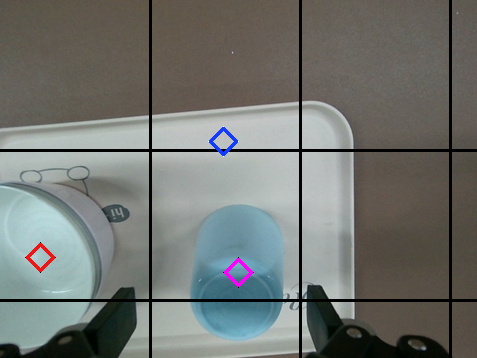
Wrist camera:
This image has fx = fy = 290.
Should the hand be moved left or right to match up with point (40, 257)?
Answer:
left
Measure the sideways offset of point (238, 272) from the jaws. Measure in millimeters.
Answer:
right: 9 mm
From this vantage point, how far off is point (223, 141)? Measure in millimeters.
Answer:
232 mm
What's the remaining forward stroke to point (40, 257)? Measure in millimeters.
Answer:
72 mm
